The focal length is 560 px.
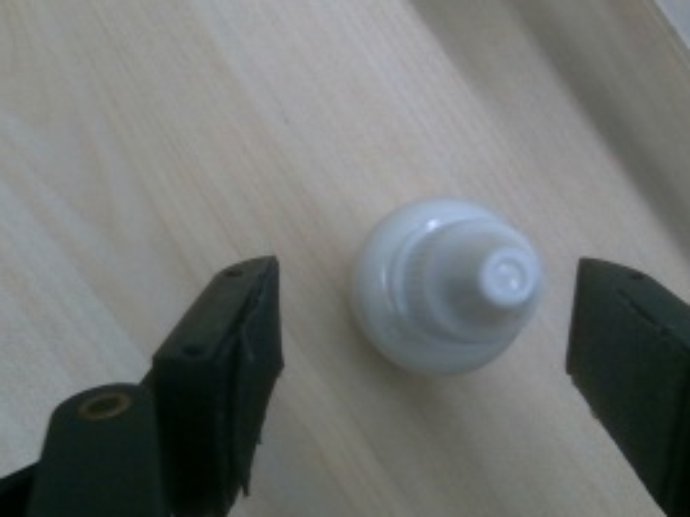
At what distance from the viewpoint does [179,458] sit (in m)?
0.07

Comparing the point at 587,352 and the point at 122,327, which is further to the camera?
the point at 122,327

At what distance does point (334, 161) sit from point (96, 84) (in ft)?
0.20

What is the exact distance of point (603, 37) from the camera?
149 mm

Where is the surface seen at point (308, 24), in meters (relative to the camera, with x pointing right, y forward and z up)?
(-0.009, 0.146, 0.061)

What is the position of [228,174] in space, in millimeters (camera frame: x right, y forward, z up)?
(-29, 143, 21)

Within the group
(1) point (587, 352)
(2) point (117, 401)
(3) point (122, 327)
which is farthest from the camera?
(3) point (122, 327)

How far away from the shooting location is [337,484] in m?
0.14

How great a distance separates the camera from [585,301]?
3.77 inches

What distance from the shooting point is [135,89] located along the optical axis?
0.472 ft

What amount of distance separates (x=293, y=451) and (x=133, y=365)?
4.4cm

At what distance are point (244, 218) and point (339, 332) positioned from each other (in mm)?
37

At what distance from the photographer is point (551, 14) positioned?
149 millimetres

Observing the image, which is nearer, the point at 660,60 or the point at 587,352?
the point at 587,352

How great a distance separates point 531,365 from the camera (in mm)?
142

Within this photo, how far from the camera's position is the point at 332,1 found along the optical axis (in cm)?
14.7

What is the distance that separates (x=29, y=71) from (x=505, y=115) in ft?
0.40

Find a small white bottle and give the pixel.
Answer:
(448, 288)
